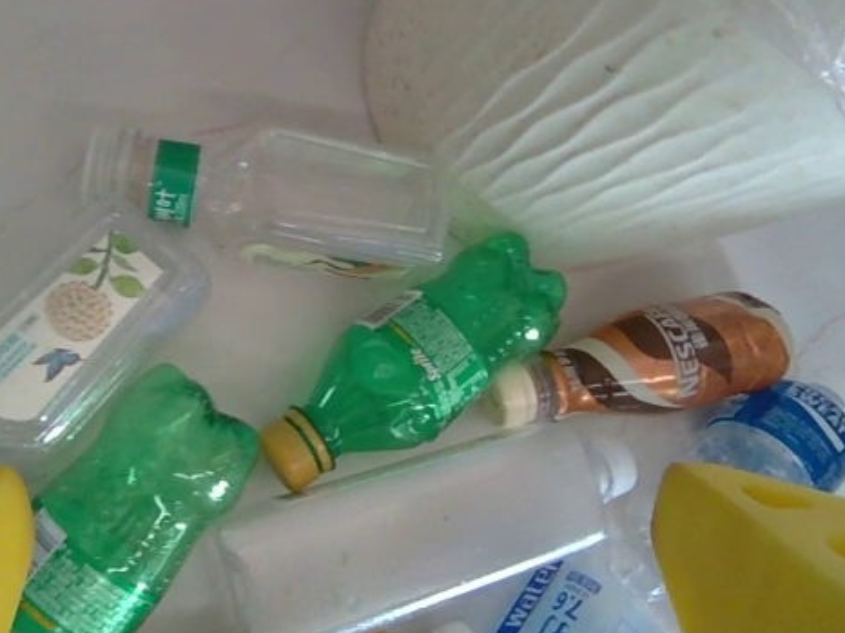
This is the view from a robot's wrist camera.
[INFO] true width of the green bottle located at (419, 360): 6 centimeters
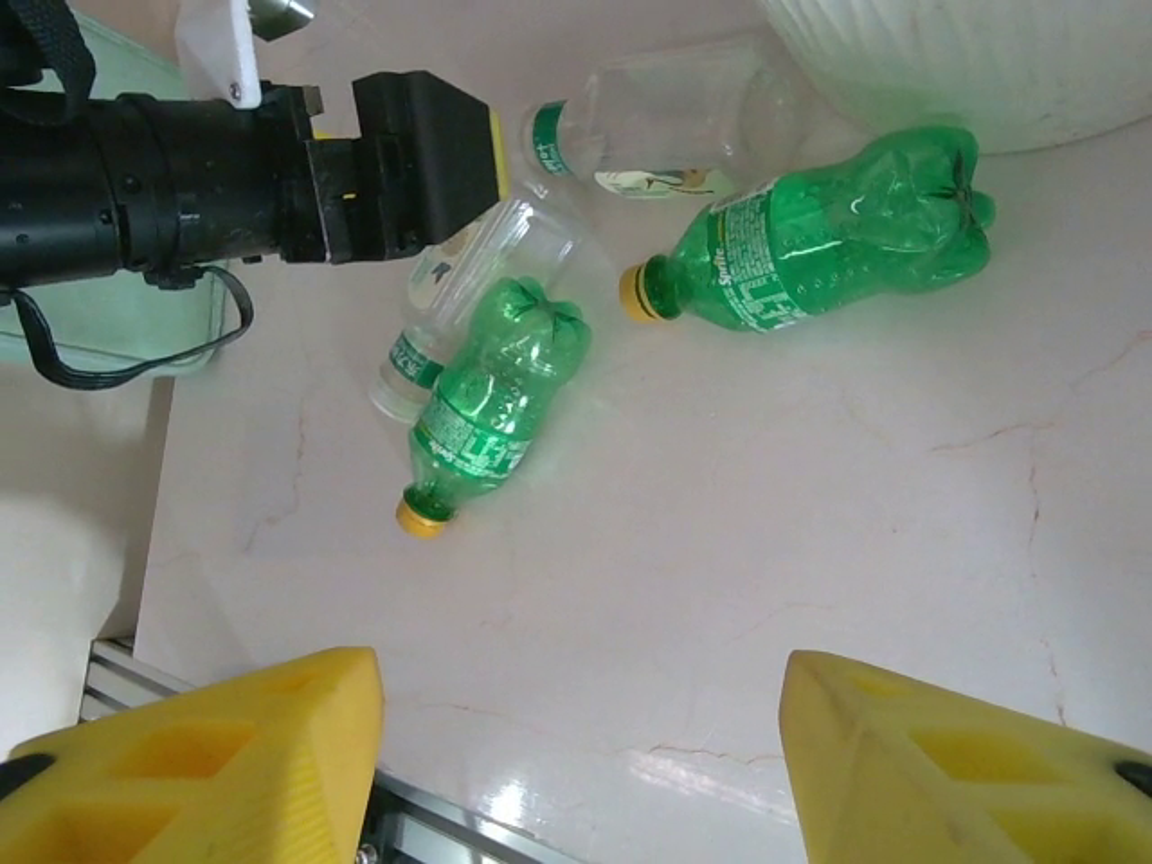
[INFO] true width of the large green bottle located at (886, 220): 6 centimeters
